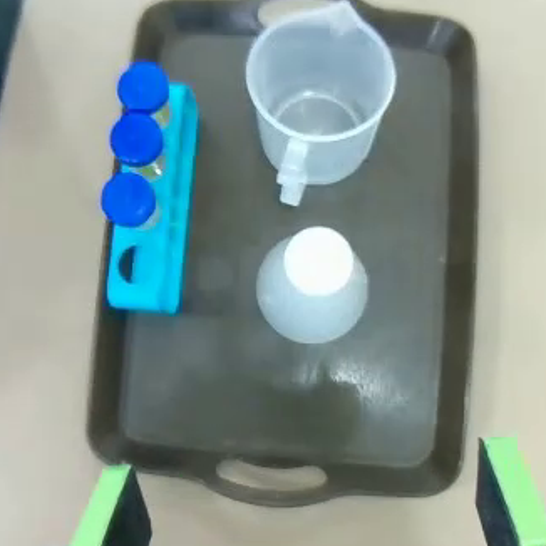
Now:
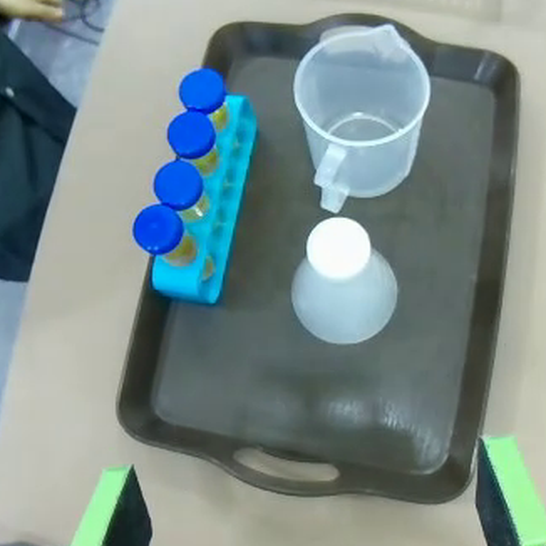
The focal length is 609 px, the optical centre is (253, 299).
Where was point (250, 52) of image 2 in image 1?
[182, 30]
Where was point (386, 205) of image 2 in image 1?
[344, 190]
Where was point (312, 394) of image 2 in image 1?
[288, 397]
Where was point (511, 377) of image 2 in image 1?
[489, 358]
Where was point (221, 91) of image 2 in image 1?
[165, 87]
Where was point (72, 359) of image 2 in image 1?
[28, 385]
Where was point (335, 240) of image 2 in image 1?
[314, 253]
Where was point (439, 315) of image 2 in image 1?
[411, 302]
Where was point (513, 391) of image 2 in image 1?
[491, 371]
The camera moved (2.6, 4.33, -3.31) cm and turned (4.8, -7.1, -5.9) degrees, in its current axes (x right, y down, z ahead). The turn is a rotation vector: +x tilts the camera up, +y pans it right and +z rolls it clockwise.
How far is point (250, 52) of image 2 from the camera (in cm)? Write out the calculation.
In image 1: (182, 30)
Lens distortion: too large to triangulate
Depth ~ 55.4 cm
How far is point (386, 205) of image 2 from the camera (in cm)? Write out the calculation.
In image 1: (344, 190)
Lens distortion: small
Without the rotation = (344, 190) rotated by (-4.8, 7.1, 5.9) degrees = (430, 254)
Parallax in y = 254 - 205 = 49 px
Pixels from centre = 254 - 299 = -45 px
Depth = (focal length * move down - pixels from centre * move ahead) / parallax = (609 * 4.33 - (-45) * (-3.31)) / 49 = (2636.97 - 148.95) / 49 = 2488.02 / 49 = 50.8 cm
